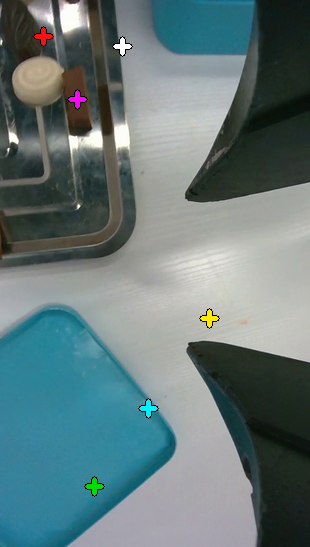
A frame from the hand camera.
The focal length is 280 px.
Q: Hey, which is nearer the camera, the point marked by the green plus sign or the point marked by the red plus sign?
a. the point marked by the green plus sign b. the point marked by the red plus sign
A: b.
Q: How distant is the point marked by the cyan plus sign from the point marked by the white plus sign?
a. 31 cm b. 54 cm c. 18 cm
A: a.
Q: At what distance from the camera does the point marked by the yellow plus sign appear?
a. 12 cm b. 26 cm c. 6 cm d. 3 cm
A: b.
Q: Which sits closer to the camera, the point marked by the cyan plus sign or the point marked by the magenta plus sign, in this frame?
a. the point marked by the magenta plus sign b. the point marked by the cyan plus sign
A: a.
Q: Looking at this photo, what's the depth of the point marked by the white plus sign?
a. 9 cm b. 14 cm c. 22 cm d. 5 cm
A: c.
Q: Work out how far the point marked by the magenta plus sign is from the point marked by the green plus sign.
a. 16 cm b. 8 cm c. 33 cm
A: c.
